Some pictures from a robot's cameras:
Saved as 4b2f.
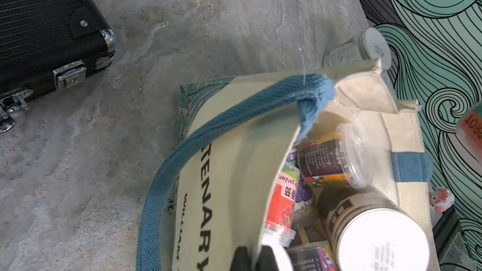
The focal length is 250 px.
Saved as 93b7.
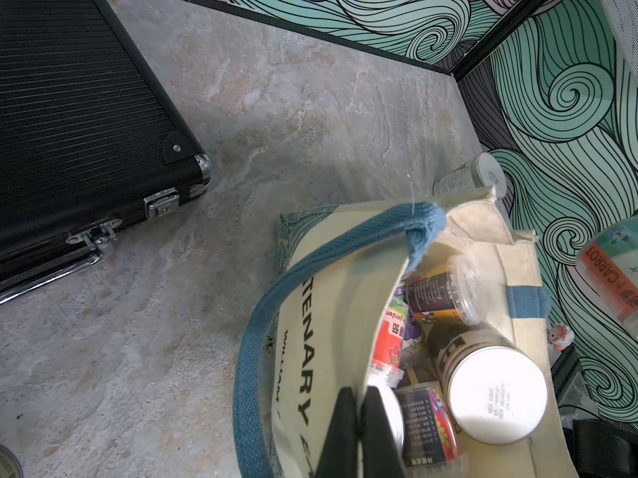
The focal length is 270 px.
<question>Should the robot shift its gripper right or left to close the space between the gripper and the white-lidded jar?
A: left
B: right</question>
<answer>B: right</answer>
